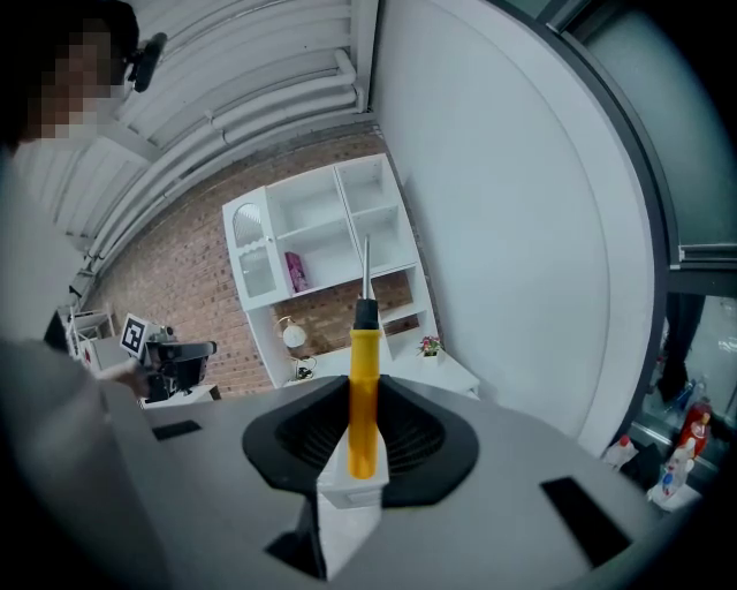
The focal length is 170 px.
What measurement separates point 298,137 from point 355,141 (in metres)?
0.501

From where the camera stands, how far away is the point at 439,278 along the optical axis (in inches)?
42.69

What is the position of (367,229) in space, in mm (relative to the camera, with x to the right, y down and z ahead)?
(-6, -404, 1128)

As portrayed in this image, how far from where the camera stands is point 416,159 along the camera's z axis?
88.4cm

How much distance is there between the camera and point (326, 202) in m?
1.103

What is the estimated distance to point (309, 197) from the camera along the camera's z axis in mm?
1094

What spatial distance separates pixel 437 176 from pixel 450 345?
106.0 centimetres

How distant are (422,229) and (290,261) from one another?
87.5 centimetres

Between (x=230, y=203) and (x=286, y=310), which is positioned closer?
(x=230, y=203)

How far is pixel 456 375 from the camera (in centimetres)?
65.9

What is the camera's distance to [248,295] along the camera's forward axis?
2.811 feet

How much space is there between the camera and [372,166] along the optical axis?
37.09 inches

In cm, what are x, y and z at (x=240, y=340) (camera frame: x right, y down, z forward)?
(-103.5, 40.6, 117.9)

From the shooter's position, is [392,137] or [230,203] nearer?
[230,203]

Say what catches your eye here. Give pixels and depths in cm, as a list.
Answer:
- yellow-handled screwdriver (363, 386): 10.0 cm

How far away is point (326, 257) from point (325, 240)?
11.8 cm

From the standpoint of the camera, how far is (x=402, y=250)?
1.077 m

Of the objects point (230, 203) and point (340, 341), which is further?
point (340, 341)
